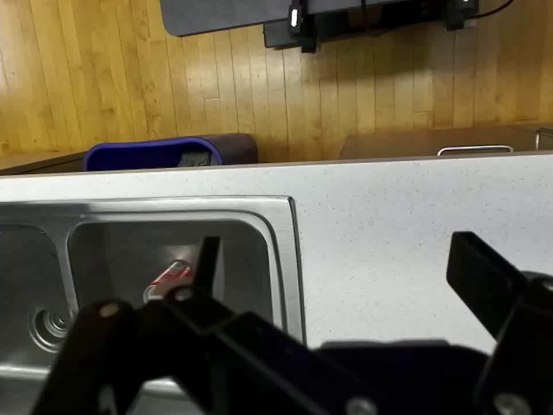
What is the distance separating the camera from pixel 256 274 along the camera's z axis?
29.13 inches

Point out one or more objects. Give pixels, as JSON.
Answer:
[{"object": "can", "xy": [167, 277]}]

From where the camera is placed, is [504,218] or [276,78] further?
[276,78]

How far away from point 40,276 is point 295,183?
64.8 cm

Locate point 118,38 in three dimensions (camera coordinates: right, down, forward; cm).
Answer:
(-56.7, -60.6, 147.5)

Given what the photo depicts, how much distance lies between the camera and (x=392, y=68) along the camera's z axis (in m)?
1.33

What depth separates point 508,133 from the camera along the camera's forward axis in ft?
3.66

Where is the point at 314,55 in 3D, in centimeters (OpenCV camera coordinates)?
(12.3, -49.2, 136.3)

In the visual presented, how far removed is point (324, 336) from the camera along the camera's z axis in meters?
0.65

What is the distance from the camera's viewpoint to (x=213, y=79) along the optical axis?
4.743 ft

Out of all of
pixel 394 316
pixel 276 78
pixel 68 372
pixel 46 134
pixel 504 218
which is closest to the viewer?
pixel 68 372

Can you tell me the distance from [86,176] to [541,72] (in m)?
1.28

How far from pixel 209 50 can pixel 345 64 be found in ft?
1.51

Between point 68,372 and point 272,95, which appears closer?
point 68,372

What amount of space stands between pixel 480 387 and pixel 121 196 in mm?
652

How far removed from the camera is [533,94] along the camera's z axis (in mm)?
1279

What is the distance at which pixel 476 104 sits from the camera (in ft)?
4.31

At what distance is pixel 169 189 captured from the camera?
25.20 inches
